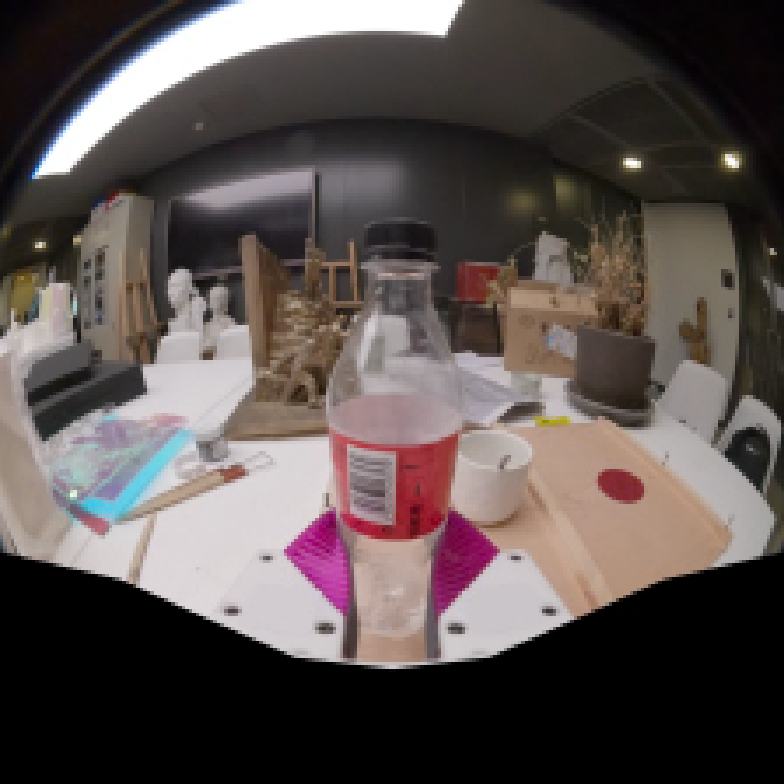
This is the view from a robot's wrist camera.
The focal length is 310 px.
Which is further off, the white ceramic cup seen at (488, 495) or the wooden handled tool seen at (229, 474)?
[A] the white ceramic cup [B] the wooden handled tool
[B]
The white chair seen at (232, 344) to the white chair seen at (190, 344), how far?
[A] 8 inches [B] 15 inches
[B]
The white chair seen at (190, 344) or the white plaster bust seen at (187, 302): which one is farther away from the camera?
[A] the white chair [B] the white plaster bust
[B]
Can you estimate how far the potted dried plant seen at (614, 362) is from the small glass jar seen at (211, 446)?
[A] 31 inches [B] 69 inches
[A]
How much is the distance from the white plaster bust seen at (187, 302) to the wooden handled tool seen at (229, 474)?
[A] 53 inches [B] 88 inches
[B]
